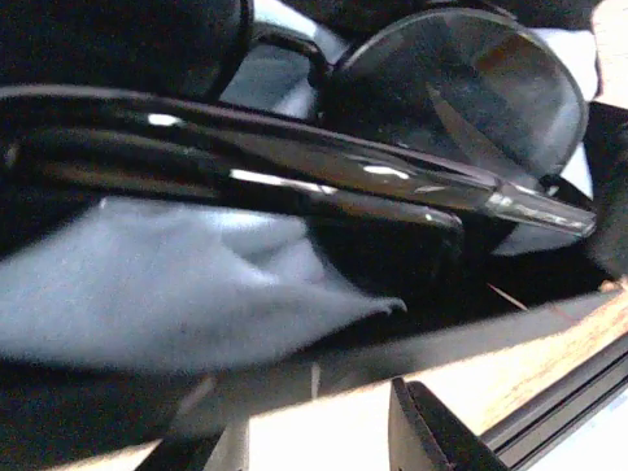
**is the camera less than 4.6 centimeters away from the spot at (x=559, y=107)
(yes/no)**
No.

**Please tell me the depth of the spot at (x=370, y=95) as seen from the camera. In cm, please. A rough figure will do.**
7 centimeters.

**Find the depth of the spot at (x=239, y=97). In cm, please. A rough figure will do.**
7 centimeters.

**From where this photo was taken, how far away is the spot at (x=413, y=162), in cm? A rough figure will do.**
6 centimeters.

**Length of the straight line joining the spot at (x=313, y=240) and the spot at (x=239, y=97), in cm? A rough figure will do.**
2 centimeters.

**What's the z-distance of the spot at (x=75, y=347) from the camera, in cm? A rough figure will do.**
6 centimeters.

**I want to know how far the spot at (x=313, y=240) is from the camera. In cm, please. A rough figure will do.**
7 centimeters.

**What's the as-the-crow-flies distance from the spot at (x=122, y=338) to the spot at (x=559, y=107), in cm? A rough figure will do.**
8 centimeters.

